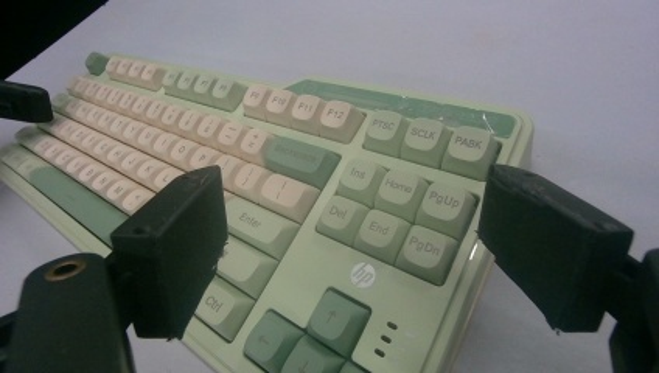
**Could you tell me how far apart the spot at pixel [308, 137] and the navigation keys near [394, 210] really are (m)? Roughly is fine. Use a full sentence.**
From the spot at pixel [308, 137] to the navigation keys near [394, 210] it is 0.06 m.

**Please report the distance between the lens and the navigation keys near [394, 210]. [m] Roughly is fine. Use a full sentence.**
The camera is separated from the navigation keys near [394, 210] by 0.14 m.

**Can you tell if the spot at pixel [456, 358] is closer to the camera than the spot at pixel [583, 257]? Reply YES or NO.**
NO

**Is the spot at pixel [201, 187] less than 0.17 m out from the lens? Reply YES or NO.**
YES

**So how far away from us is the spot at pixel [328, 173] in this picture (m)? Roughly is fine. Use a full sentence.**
In this image, the depth of the spot at pixel [328, 173] is roughly 0.16 m.

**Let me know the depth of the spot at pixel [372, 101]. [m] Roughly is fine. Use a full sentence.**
Looking through the camera, the spot at pixel [372, 101] is about 0.17 m away.

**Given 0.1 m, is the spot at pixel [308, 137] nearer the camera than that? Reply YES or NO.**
NO

